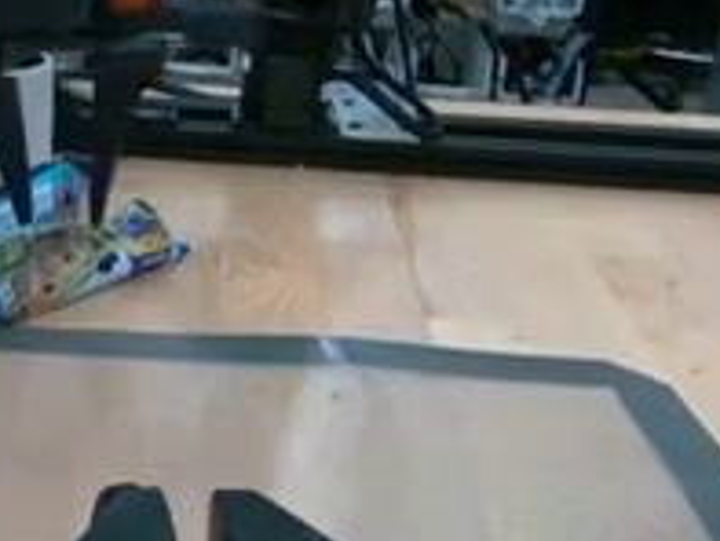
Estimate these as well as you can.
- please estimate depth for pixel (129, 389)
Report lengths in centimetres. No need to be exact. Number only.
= 47
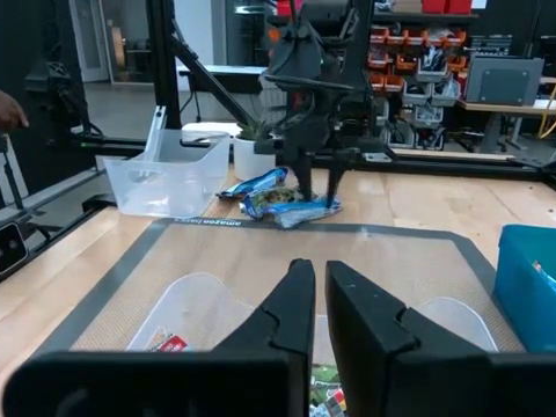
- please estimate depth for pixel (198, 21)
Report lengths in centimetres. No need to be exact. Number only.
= 434
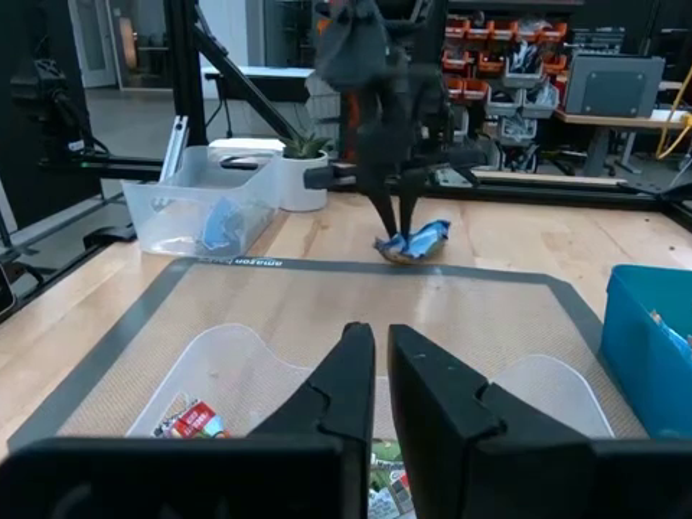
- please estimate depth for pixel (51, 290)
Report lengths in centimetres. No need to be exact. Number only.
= 45
